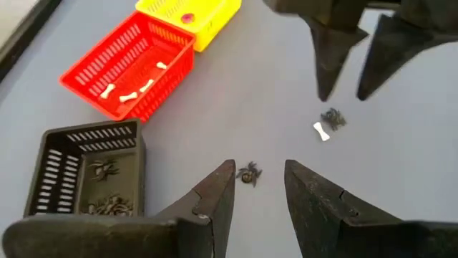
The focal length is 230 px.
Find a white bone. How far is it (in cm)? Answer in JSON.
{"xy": [317, 125], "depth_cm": 30.8}
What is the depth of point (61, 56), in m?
0.385
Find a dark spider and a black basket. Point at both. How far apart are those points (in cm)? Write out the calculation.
Dark spider: at (250, 174), depth ≈ 28.4 cm
Black basket: at (84, 149), depth ≈ 29.5 cm
Difference in the image plane ≈ 21.4 cm
Depth difference = 29.5 - 28.4 = 1.1 cm
Straight-line distance = sqrt(difference in the image plane^2 + depth difference^2) = sqrt(21.4^2 + 1.1^2) = 21.4 cm
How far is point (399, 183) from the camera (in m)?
0.273
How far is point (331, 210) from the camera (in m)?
0.061
